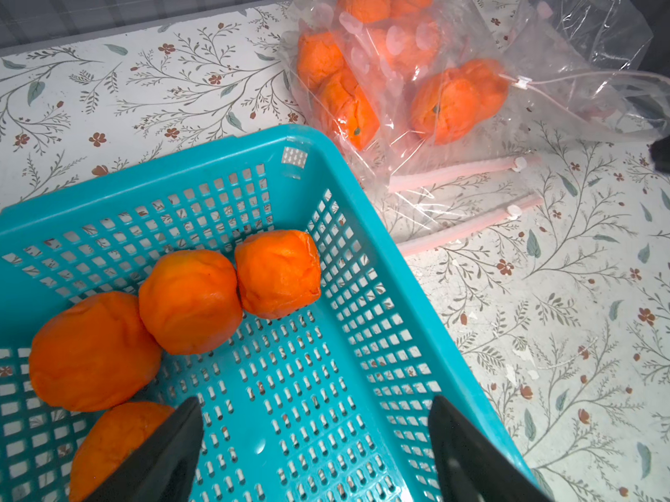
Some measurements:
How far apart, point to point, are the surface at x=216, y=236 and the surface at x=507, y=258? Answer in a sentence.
I'd say 30.4 centimetres.

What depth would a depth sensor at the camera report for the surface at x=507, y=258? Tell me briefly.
Roughly 32.6 centimetres from the viewpoint.

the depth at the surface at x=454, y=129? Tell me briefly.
Approximately 32.3 centimetres.

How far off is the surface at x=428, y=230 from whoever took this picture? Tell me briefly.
32.1 centimetres from the camera.

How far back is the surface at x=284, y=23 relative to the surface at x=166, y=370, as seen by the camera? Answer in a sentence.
That's about 17.3 centimetres.

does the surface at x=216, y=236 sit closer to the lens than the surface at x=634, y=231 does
Yes.

